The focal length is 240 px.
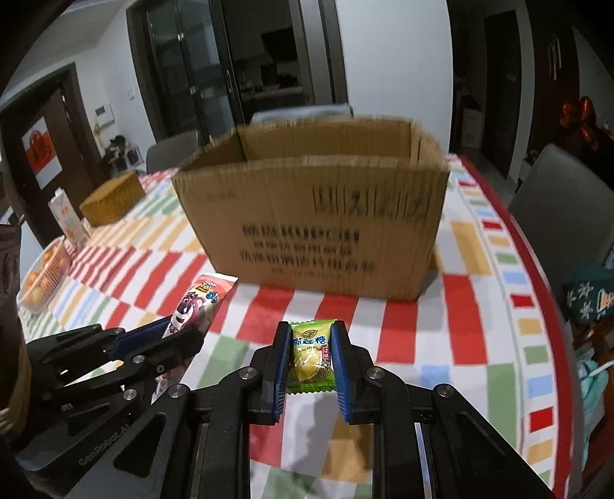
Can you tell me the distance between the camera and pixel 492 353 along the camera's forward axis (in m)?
0.174

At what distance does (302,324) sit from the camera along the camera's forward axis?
0.122 m

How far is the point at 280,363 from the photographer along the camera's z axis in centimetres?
8.5

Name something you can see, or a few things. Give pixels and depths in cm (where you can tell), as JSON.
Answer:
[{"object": "juice carton", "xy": [65, 219]}, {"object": "smaller brown box", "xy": [111, 200], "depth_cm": 48.7}, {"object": "small green durian candy", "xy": [310, 355], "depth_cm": 10.9}]

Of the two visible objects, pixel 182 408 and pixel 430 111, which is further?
pixel 430 111

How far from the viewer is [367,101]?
1.064 metres

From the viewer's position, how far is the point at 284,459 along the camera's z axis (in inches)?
5.68

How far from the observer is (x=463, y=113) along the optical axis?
220.9cm

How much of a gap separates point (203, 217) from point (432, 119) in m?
1.374

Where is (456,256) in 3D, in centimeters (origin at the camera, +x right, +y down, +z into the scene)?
(19.3, -1.1, 27.1)

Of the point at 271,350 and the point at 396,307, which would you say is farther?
the point at 396,307

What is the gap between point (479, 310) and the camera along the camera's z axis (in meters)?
0.212

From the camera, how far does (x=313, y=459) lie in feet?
0.469

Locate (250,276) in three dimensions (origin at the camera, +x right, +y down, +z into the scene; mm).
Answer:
(-69, 14, 266)

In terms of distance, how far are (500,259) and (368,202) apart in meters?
0.248

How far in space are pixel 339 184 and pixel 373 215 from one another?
3.4 cm

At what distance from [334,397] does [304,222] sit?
0.150 metres

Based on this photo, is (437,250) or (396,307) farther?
(437,250)
